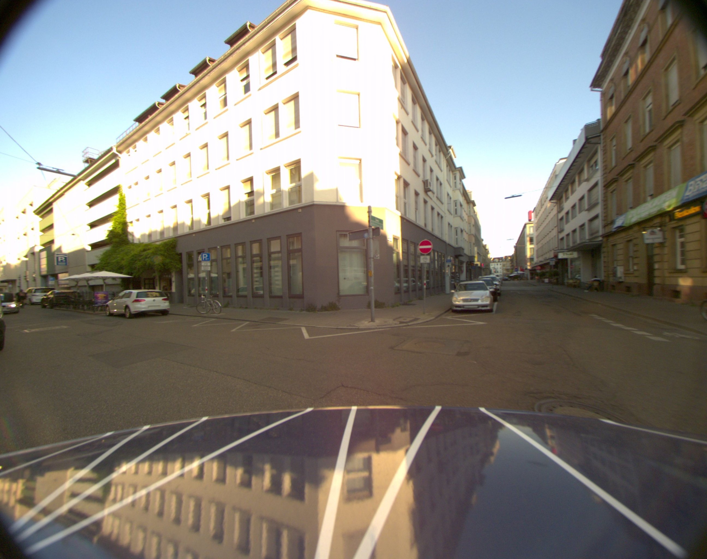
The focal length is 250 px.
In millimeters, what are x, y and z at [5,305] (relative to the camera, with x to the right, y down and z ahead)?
(-10054, 665, 7142)

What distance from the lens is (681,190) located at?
10900 mm

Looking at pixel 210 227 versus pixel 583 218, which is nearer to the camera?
pixel 210 227

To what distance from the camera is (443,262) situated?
23.9 m

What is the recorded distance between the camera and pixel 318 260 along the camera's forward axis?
38.4 ft

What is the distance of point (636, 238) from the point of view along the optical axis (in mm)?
14736

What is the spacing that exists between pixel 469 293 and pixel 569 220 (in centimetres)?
3048

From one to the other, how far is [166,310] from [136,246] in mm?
12729

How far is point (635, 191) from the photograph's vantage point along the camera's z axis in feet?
49.1

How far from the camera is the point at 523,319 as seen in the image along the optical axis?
951 centimetres

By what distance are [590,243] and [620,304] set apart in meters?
10.2

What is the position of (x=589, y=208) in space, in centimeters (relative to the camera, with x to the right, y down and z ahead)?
(2092, -658, 2213)

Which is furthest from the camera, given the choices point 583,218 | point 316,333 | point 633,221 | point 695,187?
point 583,218

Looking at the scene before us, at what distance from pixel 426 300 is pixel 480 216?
2292 inches

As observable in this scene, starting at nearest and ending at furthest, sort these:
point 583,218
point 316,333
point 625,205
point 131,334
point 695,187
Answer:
point 316,333 < point 131,334 < point 695,187 < point 625,205 < point 583,218

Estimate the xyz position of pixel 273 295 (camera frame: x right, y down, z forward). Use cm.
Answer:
(-445, 73, 1361)

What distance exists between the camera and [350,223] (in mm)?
12018

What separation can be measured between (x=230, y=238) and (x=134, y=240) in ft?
47.3

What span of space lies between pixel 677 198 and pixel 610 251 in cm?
933

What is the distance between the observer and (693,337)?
6.66 metres

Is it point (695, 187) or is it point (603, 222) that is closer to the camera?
point (695, 187)

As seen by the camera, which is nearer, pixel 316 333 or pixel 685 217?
pixel 316 333

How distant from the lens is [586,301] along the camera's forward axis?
15500 millimetres
